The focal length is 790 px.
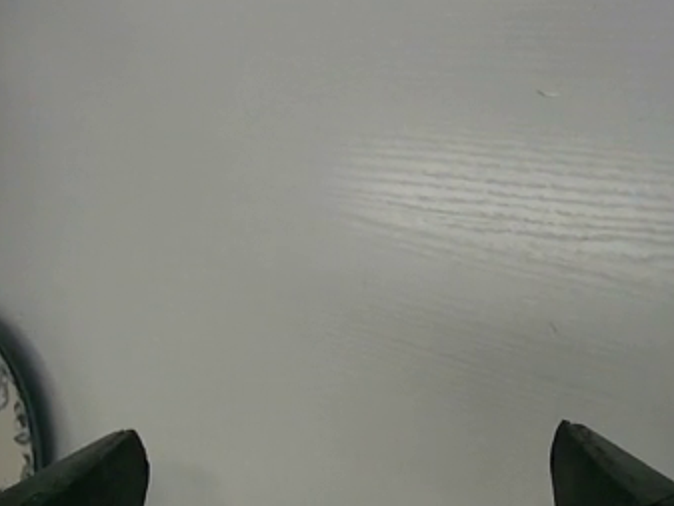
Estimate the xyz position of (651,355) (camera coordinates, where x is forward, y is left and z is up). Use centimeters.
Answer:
(31.7, -12.9, -4.2)

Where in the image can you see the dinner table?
(533, 153)

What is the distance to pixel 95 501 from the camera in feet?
0.396

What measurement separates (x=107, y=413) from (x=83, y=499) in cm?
42.1

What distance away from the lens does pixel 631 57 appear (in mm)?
330

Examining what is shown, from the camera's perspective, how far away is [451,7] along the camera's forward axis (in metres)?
0.378

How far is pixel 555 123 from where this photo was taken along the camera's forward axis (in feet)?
1.137

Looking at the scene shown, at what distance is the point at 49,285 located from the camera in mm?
549

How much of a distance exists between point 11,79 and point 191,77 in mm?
176

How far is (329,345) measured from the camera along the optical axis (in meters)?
0.415

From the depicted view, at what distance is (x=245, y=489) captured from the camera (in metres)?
0.450

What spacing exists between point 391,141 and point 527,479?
0.174 metres

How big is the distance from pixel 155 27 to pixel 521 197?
0.255m

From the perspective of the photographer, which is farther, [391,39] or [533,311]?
[391,39]

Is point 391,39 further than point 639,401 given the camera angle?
Yes

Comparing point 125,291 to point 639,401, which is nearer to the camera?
point 639,401

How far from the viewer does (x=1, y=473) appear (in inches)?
22.59

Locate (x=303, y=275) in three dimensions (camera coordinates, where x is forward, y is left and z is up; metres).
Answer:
(0.424, 0.018, -0.012)
